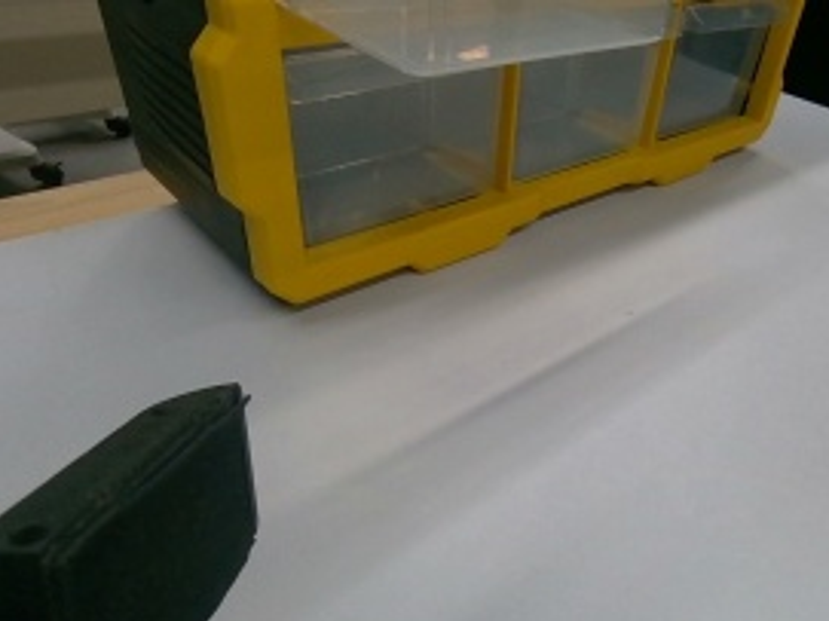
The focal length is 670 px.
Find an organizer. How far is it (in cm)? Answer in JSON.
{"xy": [362, 142], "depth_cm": 27.8}
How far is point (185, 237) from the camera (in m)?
0.335
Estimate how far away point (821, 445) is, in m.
0.254
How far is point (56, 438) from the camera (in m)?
0.226
